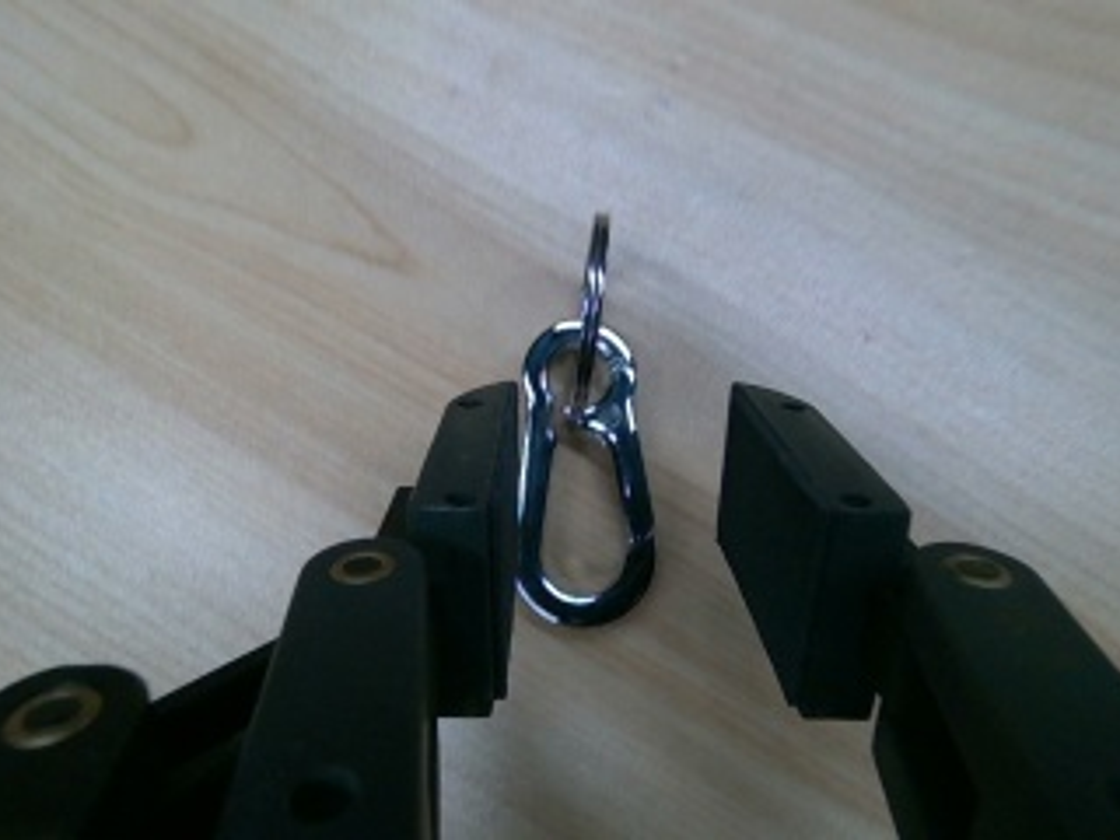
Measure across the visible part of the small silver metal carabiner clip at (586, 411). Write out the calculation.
Real size ≈ 5.6 cm
Edge pixels: (586, 281), (586, 624)
Size in the image = 624 − 281 = 343 px
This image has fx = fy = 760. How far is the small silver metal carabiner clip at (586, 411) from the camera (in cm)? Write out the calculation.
Distance from the camera = focal length × real size ÷ size in the image = 760 × 5.6 ÷ 343 = 12.4 cm
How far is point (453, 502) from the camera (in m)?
0.075
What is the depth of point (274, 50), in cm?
14.2
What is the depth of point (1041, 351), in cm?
12.6
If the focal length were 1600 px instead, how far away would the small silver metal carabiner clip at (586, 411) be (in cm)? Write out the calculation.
Distance from the camera = focal length × real size ÷ size in the image = 1600 × 5.6 ÷ 343 = 26.1 cm
